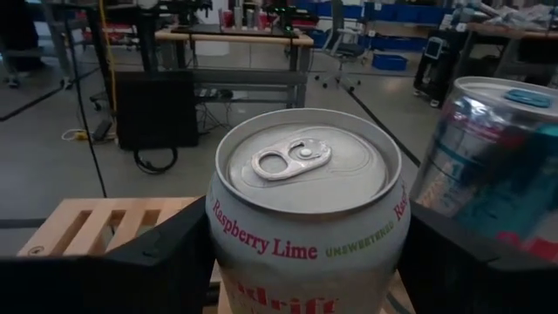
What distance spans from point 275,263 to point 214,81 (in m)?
2.366

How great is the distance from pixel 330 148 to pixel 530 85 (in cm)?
10.8

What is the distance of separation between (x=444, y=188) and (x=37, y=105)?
146.21 inches

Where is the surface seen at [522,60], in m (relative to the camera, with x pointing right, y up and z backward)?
(2.467, 1.009, -2.845)

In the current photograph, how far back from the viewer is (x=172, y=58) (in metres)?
2.477

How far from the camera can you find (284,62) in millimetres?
2964

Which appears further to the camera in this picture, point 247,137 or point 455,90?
point 455,90

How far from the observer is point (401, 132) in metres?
2.857

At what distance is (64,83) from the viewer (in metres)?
3.299

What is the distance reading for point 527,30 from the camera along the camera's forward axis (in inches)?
103.06

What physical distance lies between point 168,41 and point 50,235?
90.42 inches

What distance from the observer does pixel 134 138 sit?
209.3cm

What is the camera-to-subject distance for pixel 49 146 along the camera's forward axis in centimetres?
216.6

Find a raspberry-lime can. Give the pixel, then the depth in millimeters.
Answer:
[305,218], 70 millimeters

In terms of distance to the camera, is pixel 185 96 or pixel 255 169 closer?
pixel 255 169

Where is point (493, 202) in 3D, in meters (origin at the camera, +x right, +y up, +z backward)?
(0.080, -0.016, -0.106)

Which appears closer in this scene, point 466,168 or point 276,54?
point 466,168

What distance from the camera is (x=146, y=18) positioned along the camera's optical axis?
2.491 meters
